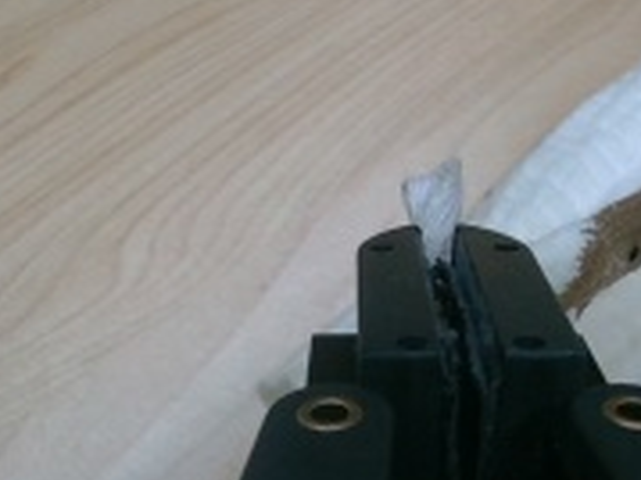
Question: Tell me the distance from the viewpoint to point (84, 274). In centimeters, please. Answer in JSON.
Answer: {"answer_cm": 19.4}

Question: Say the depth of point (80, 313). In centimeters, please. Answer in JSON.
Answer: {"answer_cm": 18.8}

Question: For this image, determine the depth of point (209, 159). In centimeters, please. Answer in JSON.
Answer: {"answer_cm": 21.0}

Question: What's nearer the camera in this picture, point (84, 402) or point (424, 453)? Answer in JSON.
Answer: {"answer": "point (424, 453)"}

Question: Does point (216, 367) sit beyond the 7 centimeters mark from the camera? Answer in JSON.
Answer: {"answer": true}

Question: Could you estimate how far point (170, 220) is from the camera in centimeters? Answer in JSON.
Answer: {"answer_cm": 20.1}

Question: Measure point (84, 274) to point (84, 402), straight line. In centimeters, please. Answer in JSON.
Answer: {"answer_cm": 3.4}

